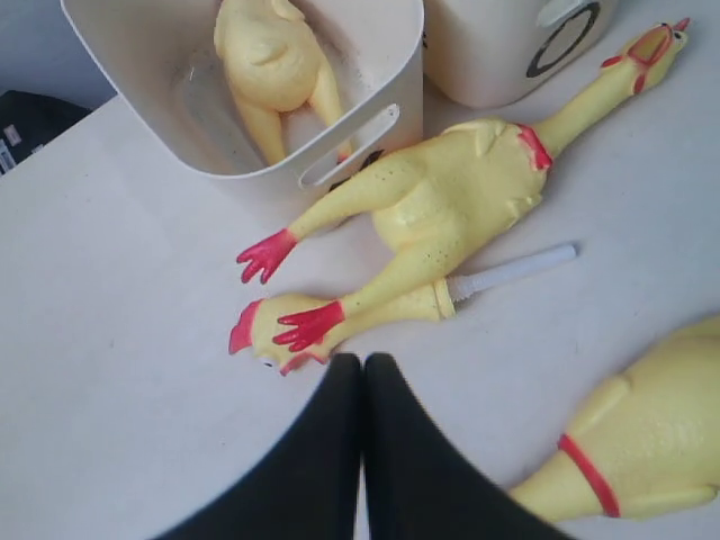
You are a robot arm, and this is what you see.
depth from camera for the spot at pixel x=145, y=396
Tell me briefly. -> It's about 43.3 centimeters away.
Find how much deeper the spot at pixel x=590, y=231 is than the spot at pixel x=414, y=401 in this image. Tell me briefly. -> That's about 32.0 centimeters.
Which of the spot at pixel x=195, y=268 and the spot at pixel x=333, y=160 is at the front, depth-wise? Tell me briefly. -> the spot at pixel x=333, y=160
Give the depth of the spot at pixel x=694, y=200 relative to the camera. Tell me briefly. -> It's 41.0 centimeters away.
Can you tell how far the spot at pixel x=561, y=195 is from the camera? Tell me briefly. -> About 42.8 centimeters.
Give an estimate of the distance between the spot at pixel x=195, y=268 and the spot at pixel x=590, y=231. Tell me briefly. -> 31.3 centimeters or so.
